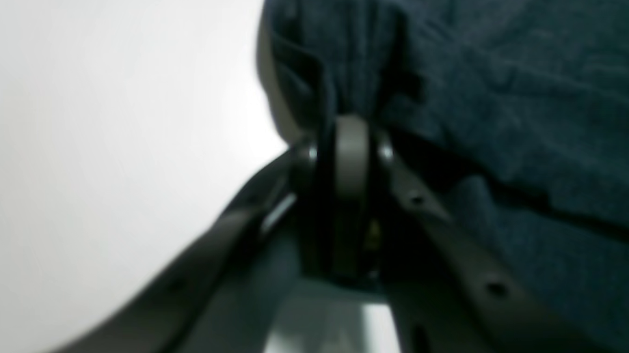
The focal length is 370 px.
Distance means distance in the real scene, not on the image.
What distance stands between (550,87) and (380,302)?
0.432 feet

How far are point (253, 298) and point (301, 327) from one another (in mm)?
48

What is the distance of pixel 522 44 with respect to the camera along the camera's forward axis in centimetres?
17.7

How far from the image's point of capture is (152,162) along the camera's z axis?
12.9 centimetres

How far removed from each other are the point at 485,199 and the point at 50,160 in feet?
0.501

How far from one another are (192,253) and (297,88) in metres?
0.086

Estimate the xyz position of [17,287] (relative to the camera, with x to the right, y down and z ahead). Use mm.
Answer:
(-83, 31, 109)

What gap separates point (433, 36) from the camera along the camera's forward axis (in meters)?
0.162

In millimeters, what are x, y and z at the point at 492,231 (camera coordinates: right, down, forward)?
(68, 21, 137)

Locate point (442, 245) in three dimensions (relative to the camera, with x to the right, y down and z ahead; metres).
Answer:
(0.025, 0.013, 0.070)

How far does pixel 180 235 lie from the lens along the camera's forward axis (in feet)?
0.399

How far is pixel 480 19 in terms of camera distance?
6.99 inches

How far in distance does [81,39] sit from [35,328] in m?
0.099

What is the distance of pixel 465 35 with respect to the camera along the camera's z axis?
17.1 centimetres

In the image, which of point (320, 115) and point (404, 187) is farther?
point (320, 115)

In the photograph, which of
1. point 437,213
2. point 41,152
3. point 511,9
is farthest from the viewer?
point 511,9

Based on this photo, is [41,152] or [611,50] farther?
[611,50]

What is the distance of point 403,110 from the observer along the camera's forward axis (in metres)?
0.142

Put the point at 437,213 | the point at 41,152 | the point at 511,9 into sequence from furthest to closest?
1. the point at 511,9
2. the point at 41,152
3. the point at 437,213

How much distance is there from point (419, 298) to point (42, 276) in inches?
4.16

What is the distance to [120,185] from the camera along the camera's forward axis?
0.124 meters

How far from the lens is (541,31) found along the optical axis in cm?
18.3

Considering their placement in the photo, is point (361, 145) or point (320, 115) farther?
point (320, 115)
